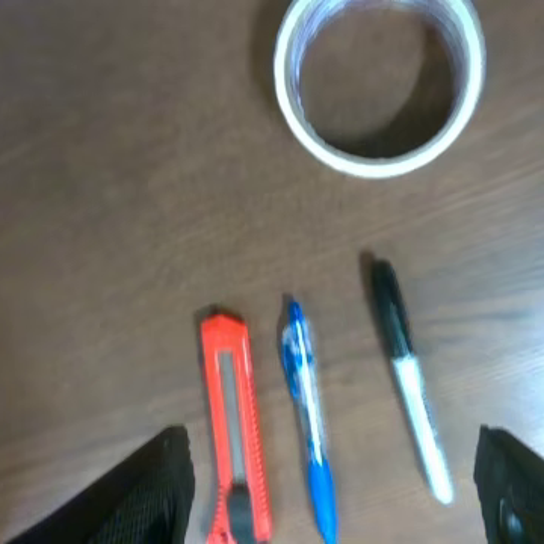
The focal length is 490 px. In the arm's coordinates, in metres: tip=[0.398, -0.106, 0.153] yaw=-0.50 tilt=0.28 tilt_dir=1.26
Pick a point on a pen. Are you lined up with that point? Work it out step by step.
Pen: at (387, 295)
Where the gripper would land: (355, 289)
Error right in the picture ≈ 0.017 m
Error up in the picture ≈ -0.001 m
Picture right, in the arm's axes = (cos(yaw), sin(yaw)) = (cos(-0.50), sin(-0.50)) = (0.878, -0.479)
Picture up, in the arm's axes = (-sin(yaw), cos(yaw)) = (0.479, 0.878)
Move = error right * picture right + error up * picture up = 0.017 * (0.878, -0.479) + (-0.001) * (0.479, 0.878) = (0.014, -0.009) m
Goal = tip + move = (0.398, -0.106) + (0.014, -0.009) = (0.412, -0.115) m
Distance to move = sqrt(0.014^2 + (-0.009)^2) = 0.017 m
Lined up (within 0.02 m)? 0.017 < 0.02, so yes
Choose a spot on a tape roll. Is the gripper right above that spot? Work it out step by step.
Tape roll: at (460, 40)
Where the gripper would land: (355, 289)
Error right in the picture ≈ 0.045 m
Error up in the picture ≈ 0.117 m
Picture right, in the arm's axes = (cos(yaw), sin(yaw)) = (cos(-0.50), sin(-0.50)) = (0.878, -0.479)
Picture up, in the arm's axes = (-sin(yaw), cos(yaw)) = (0.479, 0.878)
Move = error right * picture right + error up * picture up = 0.045 * (0.878, -0.479) + 0.117 * (0.479, 0.878) = (0.096, 0.081) m
Goal = tip + move = (0.398, -0.106) + (0.096, 0.081) = (0.494, -0.025) m
Distance to move = sqrt(0.096^2 + 0.081^2) = 0.126 m
Lined up (within 0.02 m)? 0.126 >= 0.02, so no
